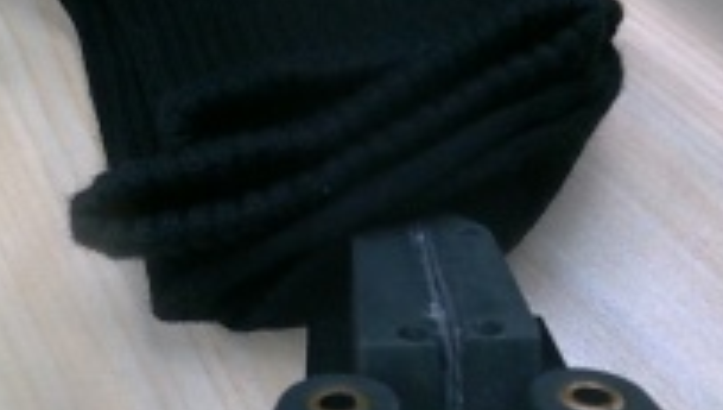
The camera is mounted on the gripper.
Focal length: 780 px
Operator: What is the depth value of the folded cloth near (308, 1) (centimetres)? Answer in JSON.
Robot: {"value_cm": 10.6}
Operator: Between the spot at (646, 12) and the spot at (322, 226), which is further from where the shot was taken? Answer in JSON.
Robot: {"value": "spot at (646, 12)"}
Operator: The spot at (696, 105) — depth (centimetres)? Answer in JSON.
Robot: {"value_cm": 13.7}
